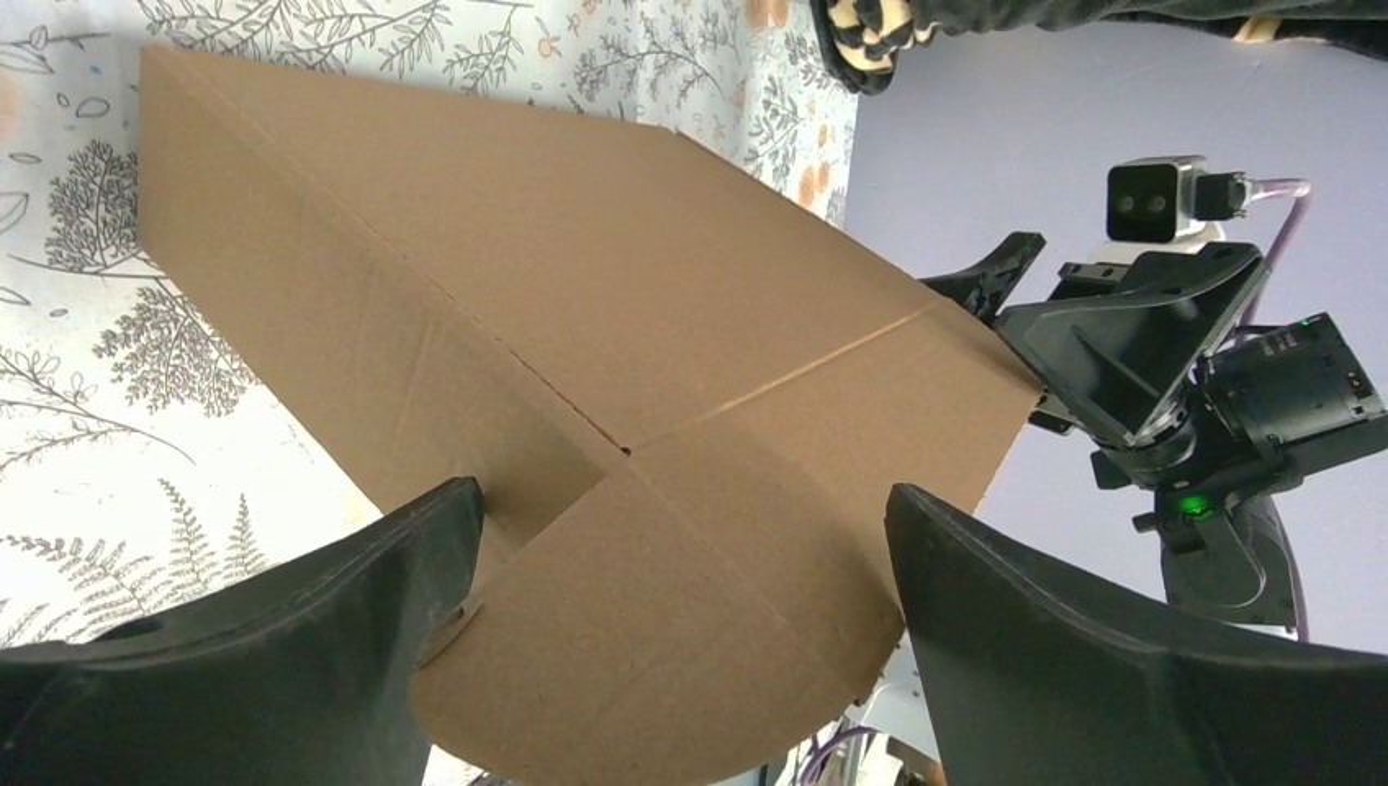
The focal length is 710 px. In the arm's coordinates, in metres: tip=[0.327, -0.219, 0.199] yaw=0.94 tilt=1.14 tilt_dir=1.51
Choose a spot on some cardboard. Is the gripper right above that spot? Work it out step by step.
Cardboard: at (537, 310)
Where the gripper would land: (687, 488)
Error right in the picture ≈ 0.003 m
Error up in the picture ≈ 0.033 m
Picture right, in the arm's axes = (cos(yaw), sin(yaw)) = (cos(0.94), sin(0.94)) = (0.590, 0.808)
Picture up, in the arm's axes = (-sin(yaw), cos(yaw)) = (-0.808, 0.590)
Move = error right * picture right + error up * picture up = 0.003 * (0.590, 0.808) + 0.033 * (-0.808, 0.590) = (-0.025, 0.022) m
Target = tip + move = (0.327, -0.219) + (-0.025, 0.022) = (0.302, -0.197) m
Distance to move = sqrt((-0.025)^2 + 0.022^2) = 0.033 m
Lined up (within 0.02 m)? 0.033 >= 0.02, so no
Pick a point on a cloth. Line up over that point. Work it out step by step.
Cloth: at (171, 487)
Where the gripper would land: (687, 488)
Error right in the picture ≈ -0.017 m
Error up in the picture ≈ -0.042 m
Picture right, in the arm's axes = (cos(yaw), sin(yaw)) = (cos(0.94), sin(0.94)) = (0.590, 0.808)
Picture up, in the arm's axes = (-sin(yaw), cos(yaw)) = (-0.808, 0.590)
Move = error right * picture right + error up * picture up = -0.017 * (0.590, 0.808) + (-0.042) * (-0.808, 0.590) = (0.024, -0.039) m
Target = tip + move = (0.327, -0.219) + (0.024, -0.039) = (0.351, -0.258) m
Distance to move = sqrt(0.024^2 + (-0.039)^2) = 0.046 m
Lined up already (within 0.02 m)? 0.046 >= 0.02, so no
